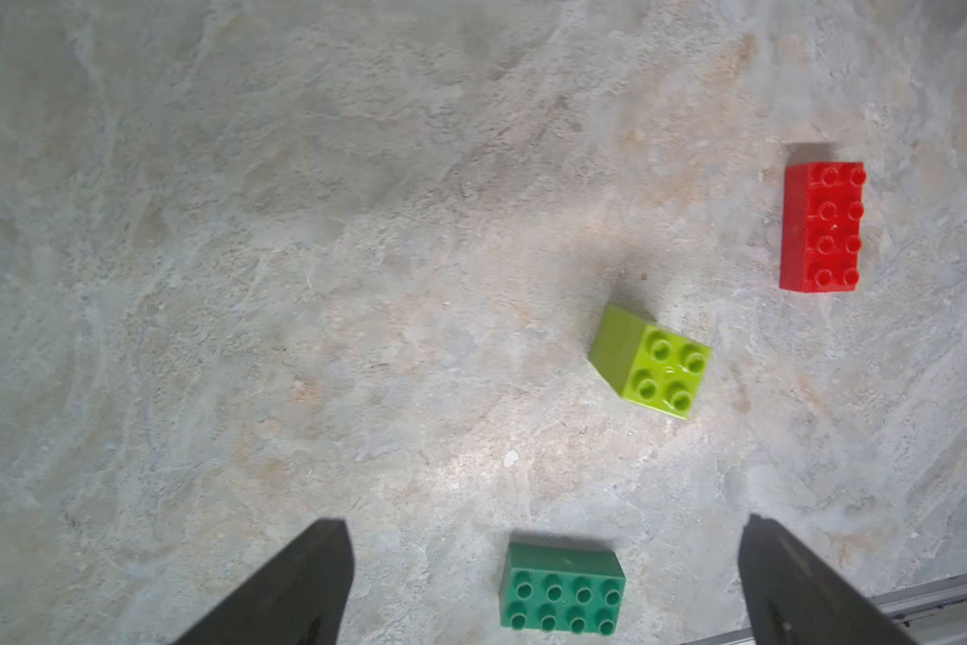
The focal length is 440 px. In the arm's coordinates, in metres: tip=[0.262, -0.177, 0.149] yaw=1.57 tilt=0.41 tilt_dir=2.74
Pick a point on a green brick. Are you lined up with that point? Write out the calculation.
Green brick: pixel (651, 364)
Going straight down, the gripper lands at: (504, 365)
Offset right in the image ~ 0.056 m
Offset up in the image ~ 0.012 m
Image right, in the arm's axes = (cos(yaw), sin(yaw)) = (cos(1.57), sin(1.57)) = (0.001, 1.000)
Image up, in the arm's axes = (-sin(yaw), cos(yaw)) = (-1.000, 0.001)
Move = offset right * image right + offset up * image up = 0.056 * (0.001, 1.000) + 0.012 * (-1.000, 0.001) = (-0.012, 0.056) m
Target = tip + move = (0.262, -0.177) + (-0.012, 0.056) = (0.250, -0.121) m
Length of the move = sqrt((-0.012)**2 + 0.056**2) = 0.057 m
Lined up (within 0.02 m)? 0.057 >= 0.02, so no
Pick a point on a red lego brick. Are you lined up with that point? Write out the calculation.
Red lego brick: pixel (822, 186)
Going straight down, the gripper lands at: (504, 365)
Offset right in the image ~ 0.161 m
Offset up in the image ~ 0.084 m
Image right, in the arm's axes = (cos(yaw), sin(yaw)) = (cos(1.57), sin(1.57)) = (0.001, 1.000)
Image up, in the arm's axes = (-sin(yaw), cos(yaw)) = (-1.000, 0.001)
Move = offset right * image right + offset up * image up = 0.161 * (0.001, 1.000) + 0.084 * (-1.000, 0.001) = (-0.084, 0.161) m
Target = tip + move = (0.262, -0.177) + (-0.084, 0.161) = (0.178, -0.016) m
Length of the move = sqrt((-0.084)**2 + 0.161**2) = 0.182 m
Lined up (within 0.02 m)? 0.182 >= 0.02, so no
